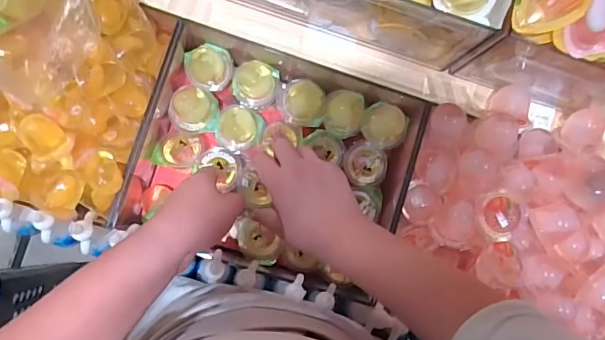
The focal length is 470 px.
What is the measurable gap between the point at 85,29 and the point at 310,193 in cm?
25.3

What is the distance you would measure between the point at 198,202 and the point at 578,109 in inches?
17.96

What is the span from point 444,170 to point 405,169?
0.171 feet

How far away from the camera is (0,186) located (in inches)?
18.47

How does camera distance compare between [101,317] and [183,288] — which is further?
[183,288]

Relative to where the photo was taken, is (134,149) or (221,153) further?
(221,153)

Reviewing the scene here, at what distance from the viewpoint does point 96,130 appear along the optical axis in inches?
20.35

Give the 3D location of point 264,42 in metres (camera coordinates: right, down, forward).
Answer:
(-0.046, -0.153, 0.562)

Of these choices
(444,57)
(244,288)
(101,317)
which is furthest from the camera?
(444,57)

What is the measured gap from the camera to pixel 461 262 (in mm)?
552

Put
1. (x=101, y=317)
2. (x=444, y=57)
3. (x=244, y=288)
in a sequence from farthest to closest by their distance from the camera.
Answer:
(x=444, y=57)
(x=244, y=288)
(x=101, y=317)

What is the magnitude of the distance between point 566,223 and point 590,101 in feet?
0.522

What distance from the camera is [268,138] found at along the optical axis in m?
0.579

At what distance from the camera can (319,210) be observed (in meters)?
0.458

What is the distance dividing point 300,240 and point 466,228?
0.617 feet

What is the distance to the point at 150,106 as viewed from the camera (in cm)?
52.2

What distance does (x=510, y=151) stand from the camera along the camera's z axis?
0.518 meters

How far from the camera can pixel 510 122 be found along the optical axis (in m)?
0.502

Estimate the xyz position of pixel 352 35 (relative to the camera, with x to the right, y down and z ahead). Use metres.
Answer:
(0.058, -0.157, 0.548)

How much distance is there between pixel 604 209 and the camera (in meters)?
0.503

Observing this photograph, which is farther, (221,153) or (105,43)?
(221,153)

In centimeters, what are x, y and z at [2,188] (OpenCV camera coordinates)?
(-30.1, 1.9, 47.1)

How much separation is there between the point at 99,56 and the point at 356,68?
282 millimetres
